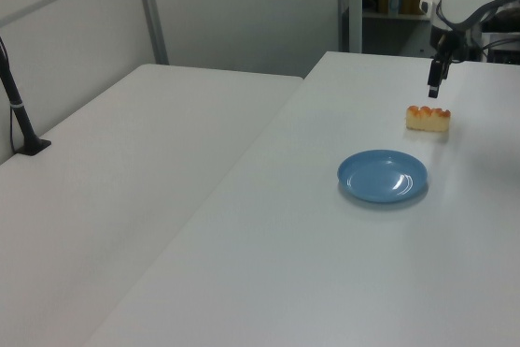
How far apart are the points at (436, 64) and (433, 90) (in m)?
0.076
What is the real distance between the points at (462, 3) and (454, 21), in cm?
4.3
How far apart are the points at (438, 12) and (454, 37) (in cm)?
7.0
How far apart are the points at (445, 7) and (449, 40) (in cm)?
16.8
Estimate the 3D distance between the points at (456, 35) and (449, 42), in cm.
2.2
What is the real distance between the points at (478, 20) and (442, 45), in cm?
18.9
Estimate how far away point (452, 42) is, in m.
1.279
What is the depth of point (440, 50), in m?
1.299
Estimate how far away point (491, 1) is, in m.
1.056
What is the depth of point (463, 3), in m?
1.087
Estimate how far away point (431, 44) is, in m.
1.309
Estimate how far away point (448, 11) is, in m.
1.116
